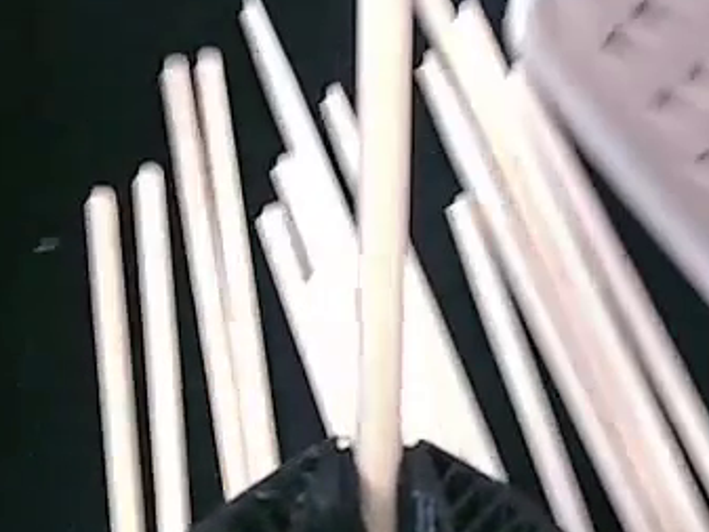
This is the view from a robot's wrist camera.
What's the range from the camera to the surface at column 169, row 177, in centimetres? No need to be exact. It's about 22 centimetres away.
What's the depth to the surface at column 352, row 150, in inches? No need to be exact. About 9 inches.
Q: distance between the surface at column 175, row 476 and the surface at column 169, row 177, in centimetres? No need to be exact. The distance is about 6 centimetres.
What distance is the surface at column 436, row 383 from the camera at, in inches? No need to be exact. I'd estimate 8 inches.
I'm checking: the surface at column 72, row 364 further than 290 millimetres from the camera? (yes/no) no
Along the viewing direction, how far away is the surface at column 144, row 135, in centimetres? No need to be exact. 22 centimetres.
